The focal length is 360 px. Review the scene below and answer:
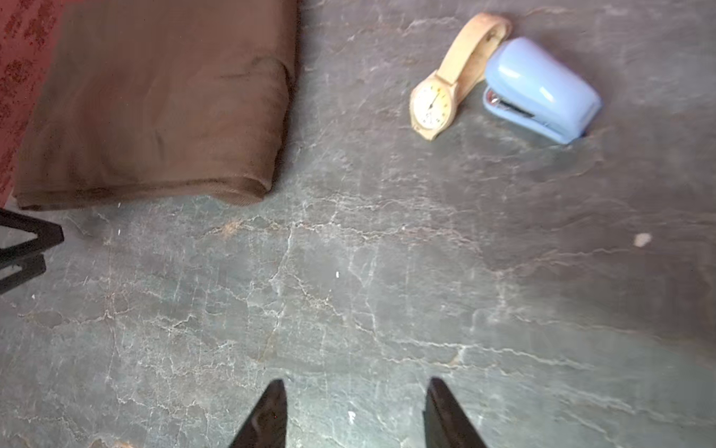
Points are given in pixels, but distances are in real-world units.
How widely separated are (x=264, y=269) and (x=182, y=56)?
207 mm

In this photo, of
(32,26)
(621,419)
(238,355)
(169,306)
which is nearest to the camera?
(621,419)

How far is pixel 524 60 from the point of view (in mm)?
181

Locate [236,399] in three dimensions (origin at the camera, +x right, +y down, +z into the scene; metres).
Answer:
(-0.086, 0.114, 0.258)

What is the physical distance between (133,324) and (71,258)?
0.131m

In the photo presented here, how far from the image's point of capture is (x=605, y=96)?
0.665ft

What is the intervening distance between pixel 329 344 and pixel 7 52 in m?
0.588

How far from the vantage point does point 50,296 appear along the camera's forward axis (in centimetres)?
37.5

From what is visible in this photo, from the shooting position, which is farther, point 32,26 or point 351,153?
point 32,26

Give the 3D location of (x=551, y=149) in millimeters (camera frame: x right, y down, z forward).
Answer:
(112, -41, 209)

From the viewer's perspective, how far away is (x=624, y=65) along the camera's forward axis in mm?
202

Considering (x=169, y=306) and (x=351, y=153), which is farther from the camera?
(x=169, y=306)

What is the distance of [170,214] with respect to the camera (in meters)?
0.328

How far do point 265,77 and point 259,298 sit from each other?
0.159 meters

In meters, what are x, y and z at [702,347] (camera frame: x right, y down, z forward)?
(0.154, 0.051, 0.168)

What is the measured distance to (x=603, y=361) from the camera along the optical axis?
0.594 ft

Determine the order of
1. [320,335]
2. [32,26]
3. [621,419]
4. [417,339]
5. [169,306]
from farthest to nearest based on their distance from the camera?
[32,26] → [169,306] → [320,335] → [417,339] → [621,419]

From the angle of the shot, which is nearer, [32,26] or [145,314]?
[145,314]

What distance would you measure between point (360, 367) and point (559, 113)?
0.175 meters

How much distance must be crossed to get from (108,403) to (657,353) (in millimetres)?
385

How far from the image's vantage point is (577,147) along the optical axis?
0.204 metres

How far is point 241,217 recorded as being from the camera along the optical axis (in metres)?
0.292

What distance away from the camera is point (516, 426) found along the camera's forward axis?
190 millimetres
